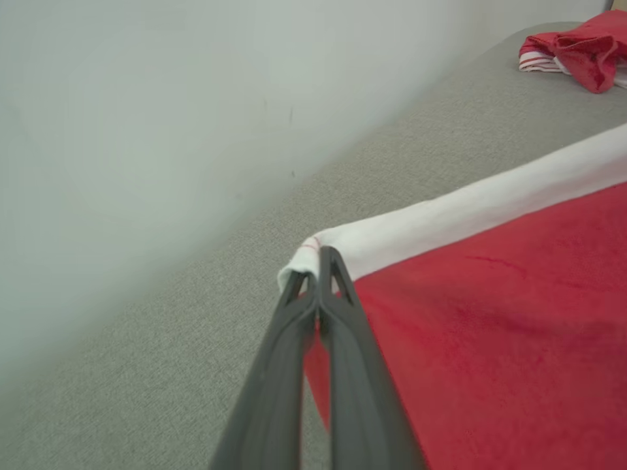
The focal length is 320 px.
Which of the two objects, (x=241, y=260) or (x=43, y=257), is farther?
(x=43, y=257)

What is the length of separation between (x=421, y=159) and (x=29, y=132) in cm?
34.5

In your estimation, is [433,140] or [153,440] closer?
[153,440]

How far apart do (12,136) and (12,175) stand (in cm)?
3.4

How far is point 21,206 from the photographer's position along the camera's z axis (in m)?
0.277

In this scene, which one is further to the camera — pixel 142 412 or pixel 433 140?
pixel 433 140

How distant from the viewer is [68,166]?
0.291m

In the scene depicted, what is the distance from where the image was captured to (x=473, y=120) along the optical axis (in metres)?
0.331

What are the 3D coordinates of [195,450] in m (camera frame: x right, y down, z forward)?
(-0.055, 0.101, 0.140)

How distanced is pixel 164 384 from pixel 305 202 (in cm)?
17.4

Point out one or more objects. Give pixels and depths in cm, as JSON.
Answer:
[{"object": "pale wall", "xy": [57, 131], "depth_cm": 27.6}]

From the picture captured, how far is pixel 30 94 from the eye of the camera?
0.252m

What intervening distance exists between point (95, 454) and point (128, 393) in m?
0.031

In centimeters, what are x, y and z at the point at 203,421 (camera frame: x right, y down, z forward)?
(-5.4, 9.2, 14.9)

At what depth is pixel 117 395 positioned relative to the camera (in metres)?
0.167

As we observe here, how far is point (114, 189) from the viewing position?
32.3cm

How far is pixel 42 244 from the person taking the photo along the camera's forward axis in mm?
299

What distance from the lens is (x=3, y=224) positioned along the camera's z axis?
0.271 meters
